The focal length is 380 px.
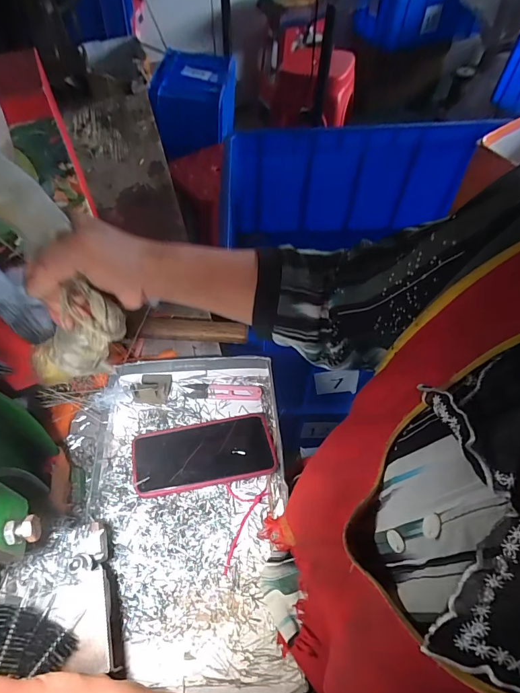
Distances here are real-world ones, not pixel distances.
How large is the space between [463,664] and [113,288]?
0.298m

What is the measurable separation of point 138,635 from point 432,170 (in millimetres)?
1067

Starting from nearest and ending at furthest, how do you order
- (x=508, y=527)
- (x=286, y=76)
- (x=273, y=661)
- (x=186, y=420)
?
(x=508, y=527), (x=273, y=661), (x=186, y=420), (x=286, y=76)

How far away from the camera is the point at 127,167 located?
2.870 feet

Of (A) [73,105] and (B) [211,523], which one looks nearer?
(B) [211,523]

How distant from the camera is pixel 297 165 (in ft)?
2.969

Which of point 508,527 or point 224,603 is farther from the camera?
point 224,603

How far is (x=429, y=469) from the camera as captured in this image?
0.657 ft

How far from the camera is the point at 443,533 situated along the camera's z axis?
0.181 m

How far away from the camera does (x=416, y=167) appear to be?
973 millimetres

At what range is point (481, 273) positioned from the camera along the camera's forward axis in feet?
0.770

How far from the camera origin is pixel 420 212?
3.430ft

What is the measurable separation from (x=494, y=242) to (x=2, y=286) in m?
0.538

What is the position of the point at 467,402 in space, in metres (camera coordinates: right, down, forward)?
(0.101, 0.029, 0.196)

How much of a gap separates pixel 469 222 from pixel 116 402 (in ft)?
1.339

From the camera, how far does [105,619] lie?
26.9 centimetres

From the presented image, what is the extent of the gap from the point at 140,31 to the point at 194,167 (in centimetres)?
138.7

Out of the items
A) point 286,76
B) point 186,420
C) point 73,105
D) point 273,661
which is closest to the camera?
point 273,661

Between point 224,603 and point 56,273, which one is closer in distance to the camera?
point 56,273

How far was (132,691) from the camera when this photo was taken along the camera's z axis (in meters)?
0.215

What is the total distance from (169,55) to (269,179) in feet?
2.624

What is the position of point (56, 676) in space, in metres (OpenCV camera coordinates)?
(-0.134, 0.217, 0.211)

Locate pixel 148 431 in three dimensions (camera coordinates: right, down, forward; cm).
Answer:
(-13.9, 10.7, 44.8)
